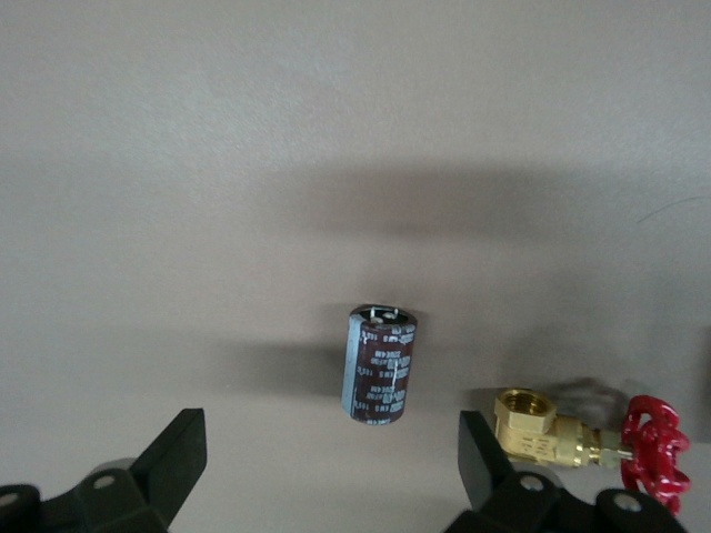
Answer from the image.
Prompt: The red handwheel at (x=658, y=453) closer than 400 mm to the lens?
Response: yep

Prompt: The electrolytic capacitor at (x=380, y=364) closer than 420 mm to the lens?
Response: yep

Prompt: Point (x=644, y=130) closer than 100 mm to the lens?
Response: nope

